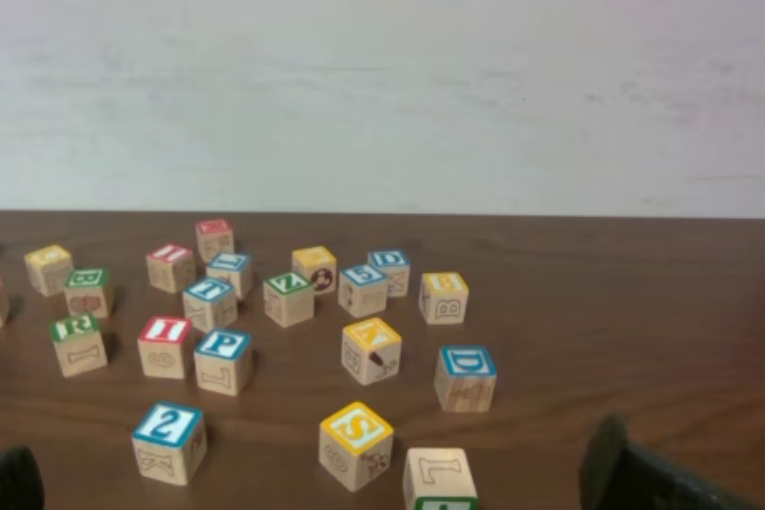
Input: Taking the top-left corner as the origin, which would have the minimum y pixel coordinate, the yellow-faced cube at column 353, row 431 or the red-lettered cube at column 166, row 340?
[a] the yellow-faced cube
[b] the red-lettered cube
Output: [b]
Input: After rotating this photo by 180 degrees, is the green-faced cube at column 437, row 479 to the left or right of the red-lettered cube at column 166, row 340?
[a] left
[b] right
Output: [a]
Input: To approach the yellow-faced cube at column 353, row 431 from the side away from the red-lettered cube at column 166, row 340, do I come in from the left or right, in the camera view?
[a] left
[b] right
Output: [b]
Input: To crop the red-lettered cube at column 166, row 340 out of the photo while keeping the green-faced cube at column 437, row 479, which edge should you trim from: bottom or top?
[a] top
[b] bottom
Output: [a]
